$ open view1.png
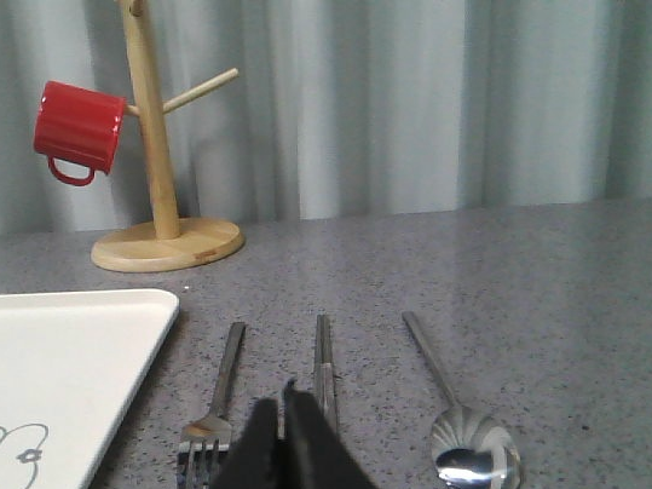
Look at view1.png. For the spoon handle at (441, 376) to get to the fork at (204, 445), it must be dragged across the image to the left.
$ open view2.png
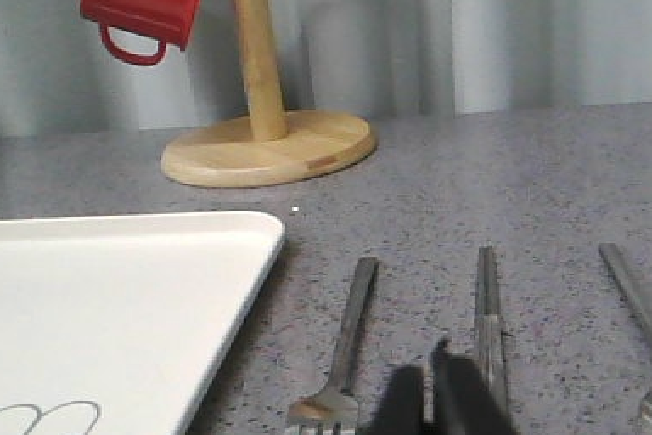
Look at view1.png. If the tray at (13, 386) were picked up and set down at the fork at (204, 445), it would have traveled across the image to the right.
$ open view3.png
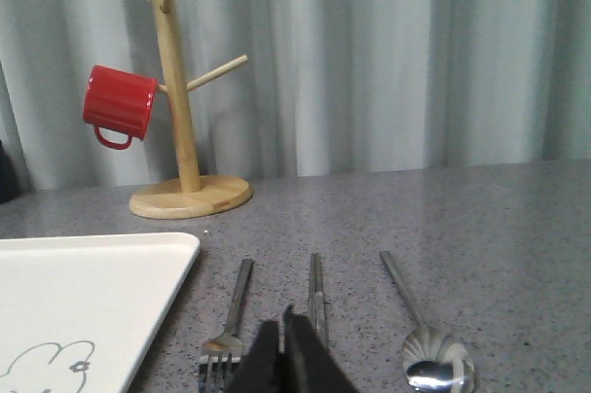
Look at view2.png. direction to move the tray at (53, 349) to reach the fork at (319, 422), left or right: right
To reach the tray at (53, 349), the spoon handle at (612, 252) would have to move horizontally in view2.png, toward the left.
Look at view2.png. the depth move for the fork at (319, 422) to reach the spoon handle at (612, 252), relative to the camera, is farther
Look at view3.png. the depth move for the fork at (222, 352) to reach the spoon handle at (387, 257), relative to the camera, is farther
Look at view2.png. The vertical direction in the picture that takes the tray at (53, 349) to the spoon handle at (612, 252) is up.
